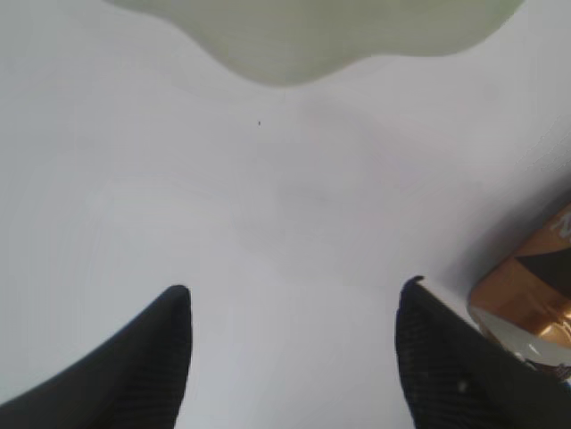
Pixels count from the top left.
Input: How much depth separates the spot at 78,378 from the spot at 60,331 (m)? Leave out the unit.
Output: 0.192
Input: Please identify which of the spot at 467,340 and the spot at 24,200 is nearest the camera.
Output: spot at 467,340
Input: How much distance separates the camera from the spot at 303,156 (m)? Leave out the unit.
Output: 0.226
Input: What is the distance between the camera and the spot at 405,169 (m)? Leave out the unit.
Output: 0.226
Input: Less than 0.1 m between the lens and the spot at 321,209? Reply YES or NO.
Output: NO
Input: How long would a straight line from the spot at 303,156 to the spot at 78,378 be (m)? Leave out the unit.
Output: 0.165
